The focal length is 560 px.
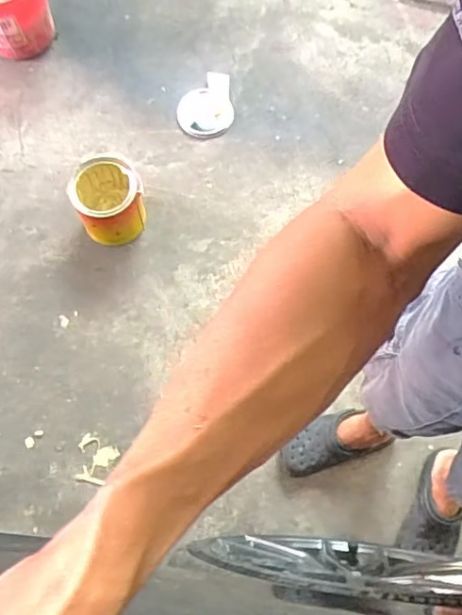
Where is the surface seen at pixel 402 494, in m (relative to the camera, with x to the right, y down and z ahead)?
(0.366, 0.401, 1.210)

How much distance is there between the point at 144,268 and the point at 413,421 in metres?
0.783

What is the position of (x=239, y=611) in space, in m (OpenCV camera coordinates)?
(0.009, 0.346, 0.640)

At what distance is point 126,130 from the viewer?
146.1cm

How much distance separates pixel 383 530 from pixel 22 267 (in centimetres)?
102.9

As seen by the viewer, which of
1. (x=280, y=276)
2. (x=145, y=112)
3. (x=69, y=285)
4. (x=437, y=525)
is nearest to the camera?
(x=280, y=276)

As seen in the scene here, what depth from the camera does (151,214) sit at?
1382 millimetres

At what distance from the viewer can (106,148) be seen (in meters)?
1.458

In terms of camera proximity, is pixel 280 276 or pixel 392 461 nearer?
pixel 280 276

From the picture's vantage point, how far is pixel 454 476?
0.878 m

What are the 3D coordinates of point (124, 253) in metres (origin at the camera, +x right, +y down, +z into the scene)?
(-0.261, -0.132, 1.353)

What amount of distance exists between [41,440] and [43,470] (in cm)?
6.6

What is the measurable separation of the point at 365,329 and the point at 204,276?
1076 mm

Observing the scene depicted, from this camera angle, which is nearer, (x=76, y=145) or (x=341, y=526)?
(x=341, y=526)

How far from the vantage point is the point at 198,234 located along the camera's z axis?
4.555 feet

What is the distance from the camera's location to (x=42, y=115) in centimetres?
149.0

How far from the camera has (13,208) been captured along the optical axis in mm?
1394

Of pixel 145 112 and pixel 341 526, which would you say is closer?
pixel 341 526

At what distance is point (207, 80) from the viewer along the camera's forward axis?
1549 mm

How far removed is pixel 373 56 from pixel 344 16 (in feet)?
0.569

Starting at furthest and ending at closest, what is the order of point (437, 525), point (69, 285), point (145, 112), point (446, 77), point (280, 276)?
point (145, 112)
point (69, 285)
point (437, 525)
point (280, 276)
point (446, 77)

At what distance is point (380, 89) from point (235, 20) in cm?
47.0

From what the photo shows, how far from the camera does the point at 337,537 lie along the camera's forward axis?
1.176m
